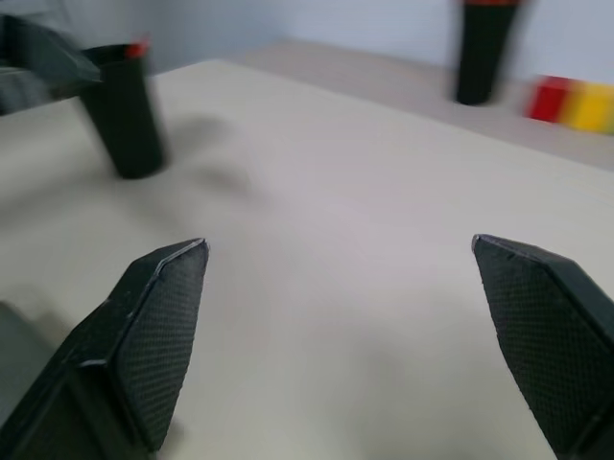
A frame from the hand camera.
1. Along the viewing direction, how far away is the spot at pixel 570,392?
about 6.4 centimeters
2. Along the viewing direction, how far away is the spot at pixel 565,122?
about 42.4 centimeters
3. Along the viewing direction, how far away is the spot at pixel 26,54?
about 20.4 centimeters
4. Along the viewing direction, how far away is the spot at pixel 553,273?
about 7.0 centimeters
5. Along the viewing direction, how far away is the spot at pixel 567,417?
about 6.4 centimeters
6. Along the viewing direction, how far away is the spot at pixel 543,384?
about 7.0 centimeters
